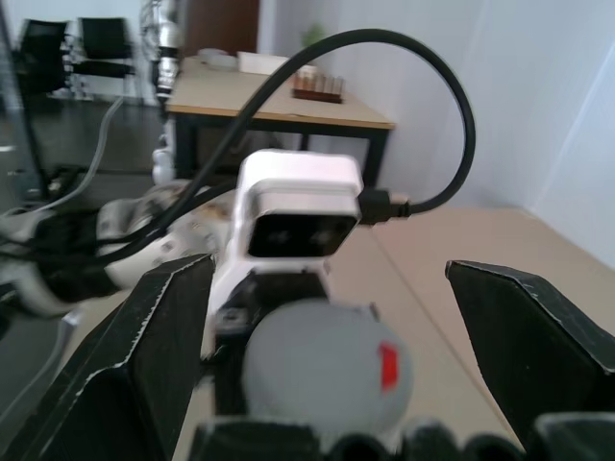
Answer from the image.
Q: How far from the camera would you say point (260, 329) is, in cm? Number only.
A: 11.7
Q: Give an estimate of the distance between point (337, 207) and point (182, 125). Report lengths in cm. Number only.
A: 113.7
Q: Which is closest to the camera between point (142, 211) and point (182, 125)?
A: point (142, 211)
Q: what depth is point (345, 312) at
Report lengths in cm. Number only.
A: 12.5
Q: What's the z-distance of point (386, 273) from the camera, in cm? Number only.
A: 54.2
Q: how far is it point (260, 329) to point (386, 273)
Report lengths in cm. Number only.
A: 44.6
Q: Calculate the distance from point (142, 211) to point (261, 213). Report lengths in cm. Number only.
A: 13.7
